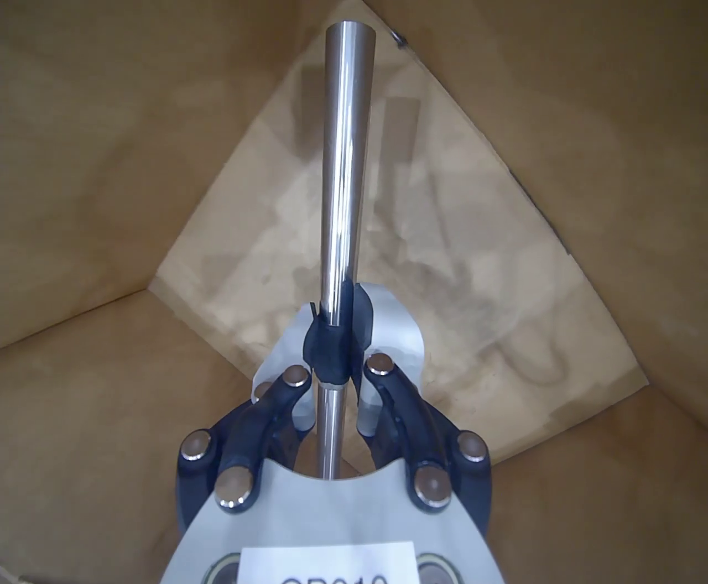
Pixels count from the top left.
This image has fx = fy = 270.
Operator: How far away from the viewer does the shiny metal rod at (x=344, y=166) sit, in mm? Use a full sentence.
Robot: The camera is separated from the shiny metal rod at (x=344, y=166) by 95 millimetres.
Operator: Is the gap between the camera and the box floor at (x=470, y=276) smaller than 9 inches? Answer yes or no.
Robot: Yes
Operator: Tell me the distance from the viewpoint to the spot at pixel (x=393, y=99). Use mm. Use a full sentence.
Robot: Seen from the camera, the spot at pixel (x=393, y=99) lies at a depth of 138 millimetres.
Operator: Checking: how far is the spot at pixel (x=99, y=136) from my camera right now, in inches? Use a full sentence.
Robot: Relative to the camera, the spot at pixel (x=99, y=136) sits at a depth of 3.8 inches.
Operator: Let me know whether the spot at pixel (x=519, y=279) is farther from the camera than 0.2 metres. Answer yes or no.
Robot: No
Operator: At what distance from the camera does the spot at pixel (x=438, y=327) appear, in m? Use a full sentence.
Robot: Seen from the camera, the spot at pixel (x=438, y=327) lies at a depth of 0.176 metres.
